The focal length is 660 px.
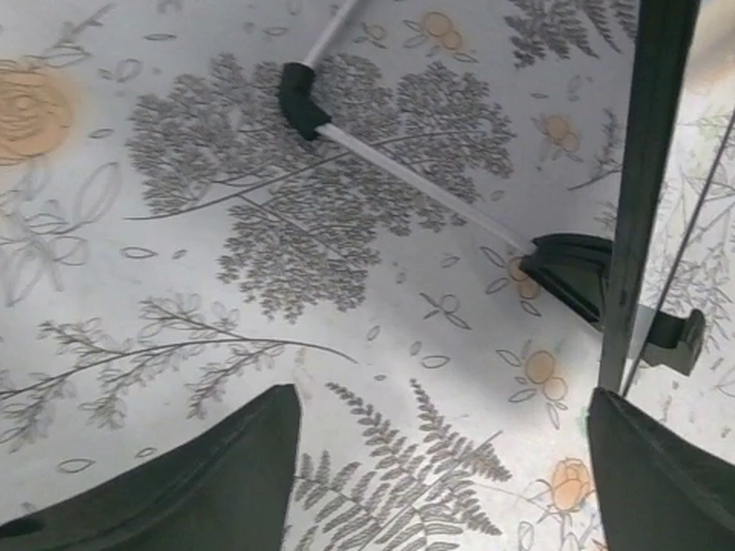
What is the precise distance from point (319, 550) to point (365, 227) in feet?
0.34

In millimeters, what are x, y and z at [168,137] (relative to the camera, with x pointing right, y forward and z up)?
(-60, 215, 42)

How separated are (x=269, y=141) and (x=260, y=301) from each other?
0.05 m

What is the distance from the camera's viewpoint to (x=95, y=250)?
0.20 metres

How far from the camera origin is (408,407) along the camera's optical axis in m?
0.22

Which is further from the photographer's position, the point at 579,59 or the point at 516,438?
the point at 579,59

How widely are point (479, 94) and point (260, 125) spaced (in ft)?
0.27

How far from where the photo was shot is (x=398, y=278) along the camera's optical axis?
0.740 ft

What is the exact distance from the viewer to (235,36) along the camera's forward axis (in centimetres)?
22.7

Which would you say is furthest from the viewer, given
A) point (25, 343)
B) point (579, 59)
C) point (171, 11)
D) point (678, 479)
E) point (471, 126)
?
point (579, 59)

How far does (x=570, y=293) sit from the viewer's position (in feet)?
0.72

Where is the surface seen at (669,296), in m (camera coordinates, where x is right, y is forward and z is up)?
(0.123, 0.255, -0.008)

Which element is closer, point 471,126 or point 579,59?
point 471,126

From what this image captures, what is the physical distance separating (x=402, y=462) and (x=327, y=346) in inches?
1.78

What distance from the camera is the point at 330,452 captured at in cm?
20.8

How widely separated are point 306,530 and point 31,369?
0.295 feet

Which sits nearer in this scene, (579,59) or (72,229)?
(72,229)

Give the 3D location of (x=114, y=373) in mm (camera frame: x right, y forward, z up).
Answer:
(-71, 197, -28)

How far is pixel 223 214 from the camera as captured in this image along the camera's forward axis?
0.21 metres

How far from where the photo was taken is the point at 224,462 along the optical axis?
10.0cm

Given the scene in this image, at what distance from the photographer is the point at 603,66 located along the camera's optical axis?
0.27 meters

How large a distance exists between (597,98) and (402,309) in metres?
0.12

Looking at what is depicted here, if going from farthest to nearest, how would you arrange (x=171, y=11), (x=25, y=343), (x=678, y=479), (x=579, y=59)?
(x=579, y=59)
(x=171, y=11)
(x=25, y=343)
(x=678, y=479)
